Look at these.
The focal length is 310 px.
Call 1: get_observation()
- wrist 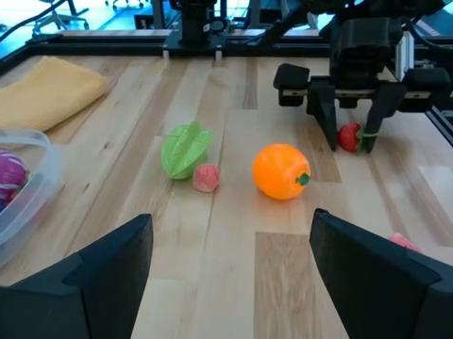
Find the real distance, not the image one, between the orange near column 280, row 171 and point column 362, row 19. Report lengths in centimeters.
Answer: Roughly 20.7 centimetres.
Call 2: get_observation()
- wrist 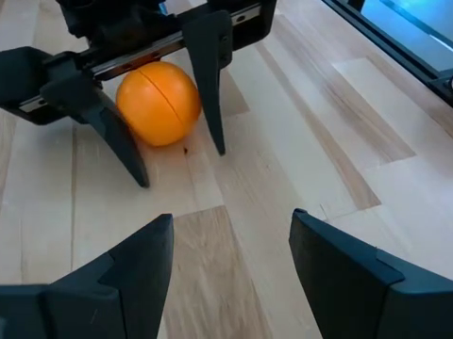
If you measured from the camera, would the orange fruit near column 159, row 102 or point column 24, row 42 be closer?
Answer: Going with the orange fruit near column 159, row 102.
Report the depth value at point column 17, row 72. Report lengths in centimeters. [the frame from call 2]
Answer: 16.6 centimetres, roughly.
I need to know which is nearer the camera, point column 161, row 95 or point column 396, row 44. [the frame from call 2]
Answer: Point column 161, row 95 is in front.
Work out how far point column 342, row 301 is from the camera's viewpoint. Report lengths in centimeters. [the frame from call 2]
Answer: About 7.5 centimetres.
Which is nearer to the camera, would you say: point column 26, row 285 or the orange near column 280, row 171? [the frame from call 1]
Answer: Point column 26, row 285, it seems.
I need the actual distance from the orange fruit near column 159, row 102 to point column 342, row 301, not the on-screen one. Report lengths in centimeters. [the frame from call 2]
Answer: Looks like 14.1 centimetres.
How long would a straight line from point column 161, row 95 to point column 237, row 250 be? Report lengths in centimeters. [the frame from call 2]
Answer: About 9.9 centimetres apart.
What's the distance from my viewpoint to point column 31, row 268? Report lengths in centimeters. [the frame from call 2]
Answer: Maybe 15.8 centimetres.
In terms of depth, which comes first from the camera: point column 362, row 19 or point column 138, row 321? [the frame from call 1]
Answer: I'd say point column 138, row 321.
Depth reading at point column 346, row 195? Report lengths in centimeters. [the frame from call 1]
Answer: Roughly 32.9 centimetres from the viewpoint.
